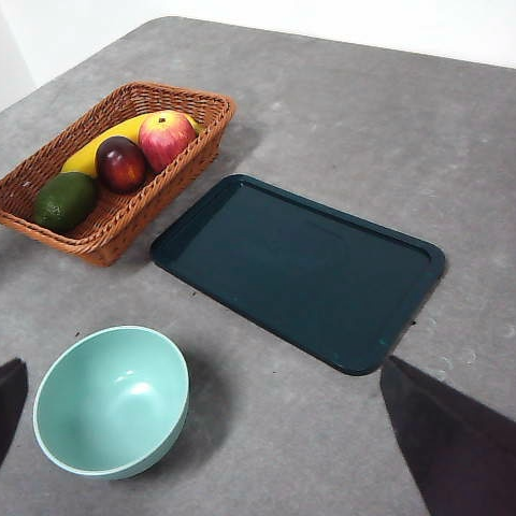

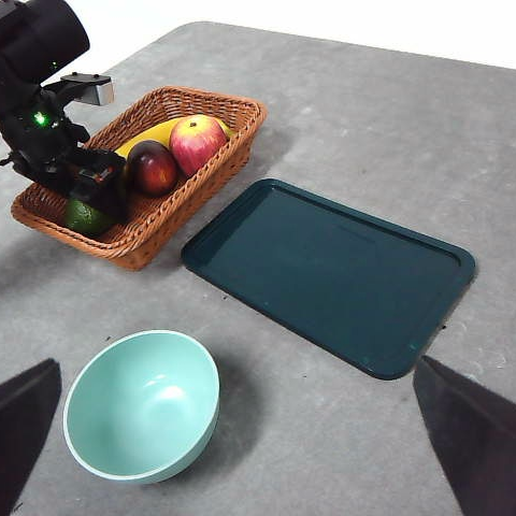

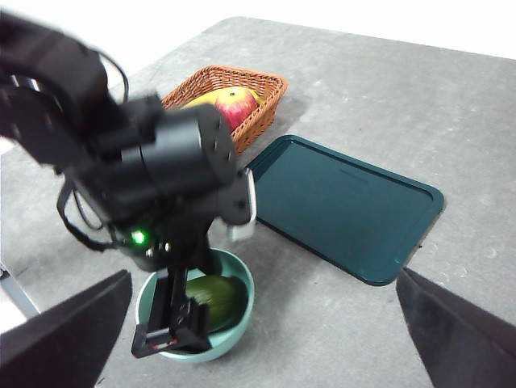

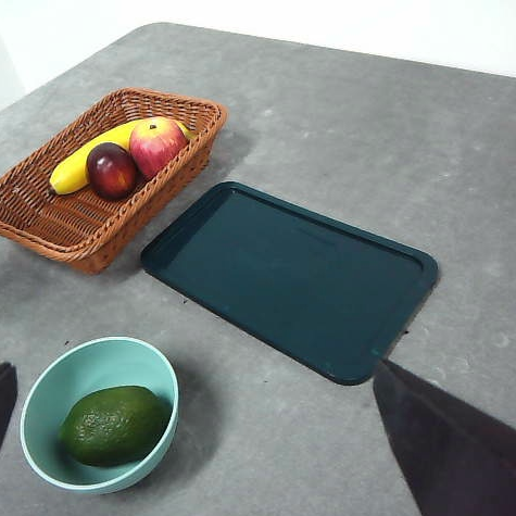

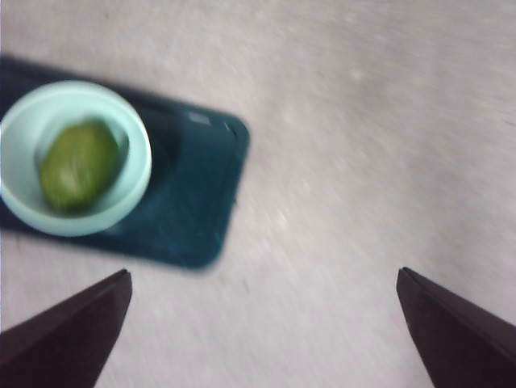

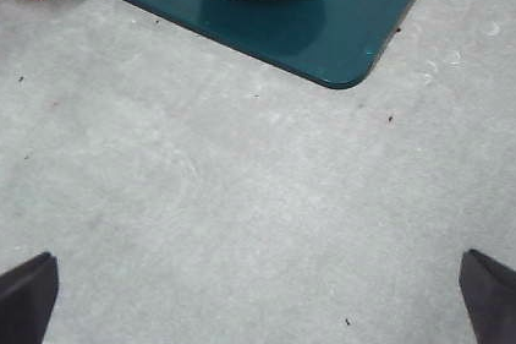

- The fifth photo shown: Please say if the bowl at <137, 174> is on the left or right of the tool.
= left
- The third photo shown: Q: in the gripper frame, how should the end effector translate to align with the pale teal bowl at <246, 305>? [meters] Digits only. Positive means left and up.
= (0.020, -0.175)
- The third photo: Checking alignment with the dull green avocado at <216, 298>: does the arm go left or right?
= left
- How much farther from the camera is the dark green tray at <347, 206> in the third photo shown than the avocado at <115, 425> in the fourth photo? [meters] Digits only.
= 0.124
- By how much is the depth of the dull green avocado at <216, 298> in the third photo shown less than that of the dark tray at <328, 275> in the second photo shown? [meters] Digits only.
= 0.122
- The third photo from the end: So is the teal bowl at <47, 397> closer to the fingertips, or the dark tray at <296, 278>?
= teal bowl
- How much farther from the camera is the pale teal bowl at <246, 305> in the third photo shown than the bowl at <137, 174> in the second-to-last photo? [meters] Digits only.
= 0.060
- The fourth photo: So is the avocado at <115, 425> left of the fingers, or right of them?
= left
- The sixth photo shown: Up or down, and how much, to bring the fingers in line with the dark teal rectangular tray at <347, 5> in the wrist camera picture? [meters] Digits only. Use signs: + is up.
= 0.007
